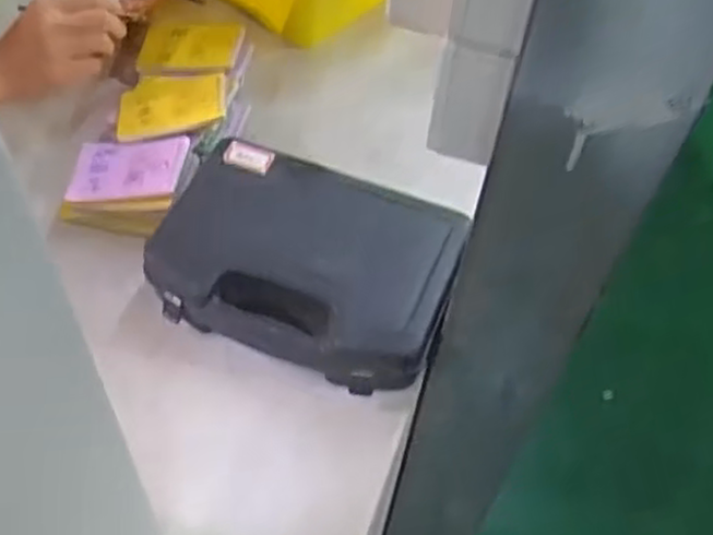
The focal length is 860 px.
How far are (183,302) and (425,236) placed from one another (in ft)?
0.692

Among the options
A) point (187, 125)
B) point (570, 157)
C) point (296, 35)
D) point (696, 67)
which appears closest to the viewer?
point (696, 67)

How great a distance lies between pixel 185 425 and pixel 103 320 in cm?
12.9

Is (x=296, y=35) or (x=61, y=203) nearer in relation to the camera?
(x=61, y=203)

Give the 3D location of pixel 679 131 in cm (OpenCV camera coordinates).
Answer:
(17.2, -7.2, 46.6)

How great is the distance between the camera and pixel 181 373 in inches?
27.41

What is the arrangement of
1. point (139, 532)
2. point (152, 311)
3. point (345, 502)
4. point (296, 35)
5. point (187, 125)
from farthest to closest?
point (296, 35)
point (187, 125)
point (152, 311)
point (345, 502)
point (139, 532)

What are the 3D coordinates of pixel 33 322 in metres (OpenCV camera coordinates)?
(-0.136, 0.023, 0.353)

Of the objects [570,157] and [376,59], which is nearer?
[570,157]

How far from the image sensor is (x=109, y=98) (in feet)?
2.948

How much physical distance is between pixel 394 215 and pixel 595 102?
0.979 feet

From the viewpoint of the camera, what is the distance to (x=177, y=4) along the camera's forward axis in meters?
0.967

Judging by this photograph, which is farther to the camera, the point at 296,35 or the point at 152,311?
the point at 296,35

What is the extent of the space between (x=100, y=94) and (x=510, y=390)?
0.527 metres

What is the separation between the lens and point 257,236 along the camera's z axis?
73.8cm

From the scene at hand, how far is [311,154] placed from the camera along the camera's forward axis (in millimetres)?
881

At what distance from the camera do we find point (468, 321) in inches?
25.63

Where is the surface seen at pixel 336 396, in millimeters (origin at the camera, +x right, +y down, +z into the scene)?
(-16, 104, 689)

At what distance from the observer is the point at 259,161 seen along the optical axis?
0.774 meters

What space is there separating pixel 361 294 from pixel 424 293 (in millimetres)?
50

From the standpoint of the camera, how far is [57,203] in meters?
0.795

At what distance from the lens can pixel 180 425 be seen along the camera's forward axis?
66.2 cm

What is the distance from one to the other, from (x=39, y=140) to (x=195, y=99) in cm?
17.6
